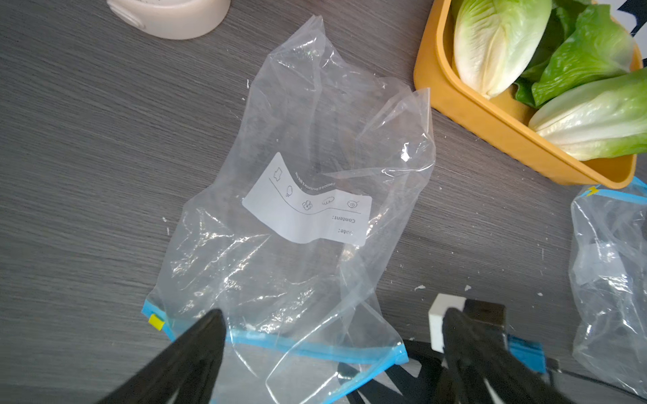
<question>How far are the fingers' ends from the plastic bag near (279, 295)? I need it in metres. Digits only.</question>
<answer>0.161</answer>
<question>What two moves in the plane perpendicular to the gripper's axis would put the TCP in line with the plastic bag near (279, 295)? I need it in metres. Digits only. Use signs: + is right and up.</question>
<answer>-0.053, -0.109</answer>
